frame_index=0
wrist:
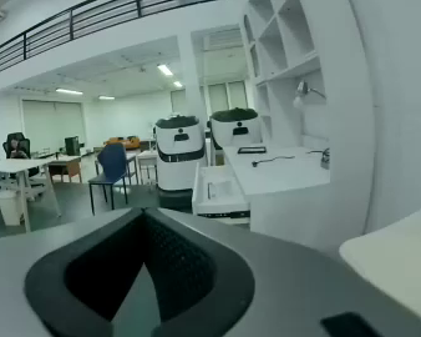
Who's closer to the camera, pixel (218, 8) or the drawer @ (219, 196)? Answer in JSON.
{"answer": "drawer @ (219, 196)"}
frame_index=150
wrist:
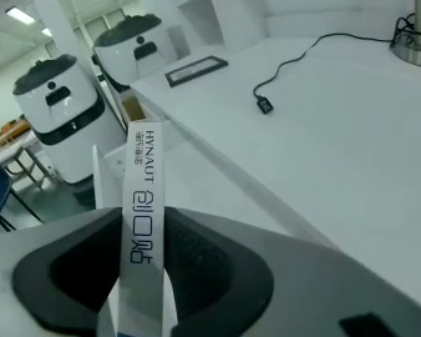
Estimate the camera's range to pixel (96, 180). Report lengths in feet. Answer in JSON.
{"answer_ft": 1.1}
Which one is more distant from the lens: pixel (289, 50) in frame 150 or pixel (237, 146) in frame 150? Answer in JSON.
{"answer": "pixel (289, 50) in frame 150"}
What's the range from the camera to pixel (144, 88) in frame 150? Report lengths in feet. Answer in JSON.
{"answer_ft": 2.0}
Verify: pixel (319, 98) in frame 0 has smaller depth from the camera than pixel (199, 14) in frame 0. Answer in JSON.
{"answer": true}
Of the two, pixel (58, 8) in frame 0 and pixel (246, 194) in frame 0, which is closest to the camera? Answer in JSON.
{"answer": "pixel (246, 194) in frame 0"}
